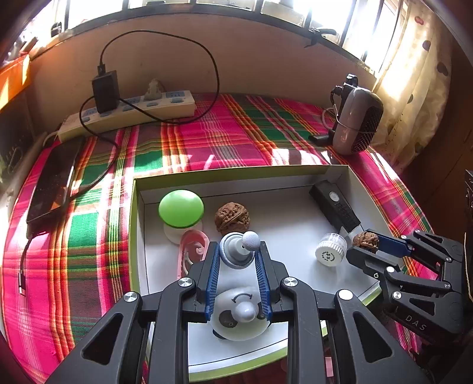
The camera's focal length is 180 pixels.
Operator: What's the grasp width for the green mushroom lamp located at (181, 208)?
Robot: 3.3 cm.
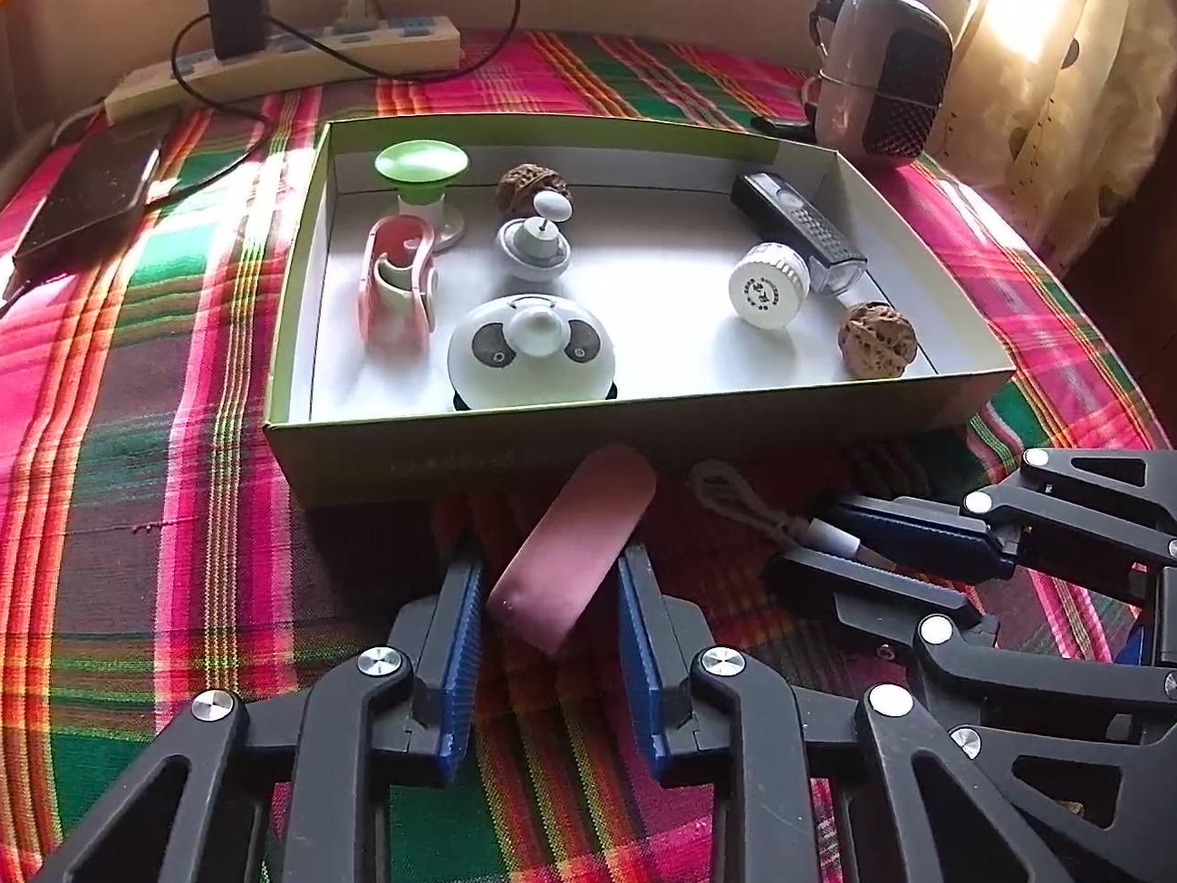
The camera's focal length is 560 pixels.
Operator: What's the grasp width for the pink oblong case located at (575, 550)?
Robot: 1.7 cm.
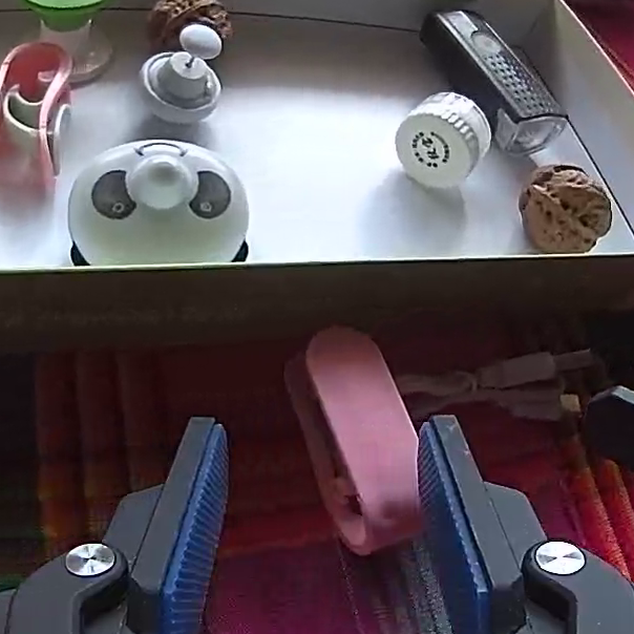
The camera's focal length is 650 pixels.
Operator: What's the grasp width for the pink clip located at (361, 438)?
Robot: 2.3 cm.
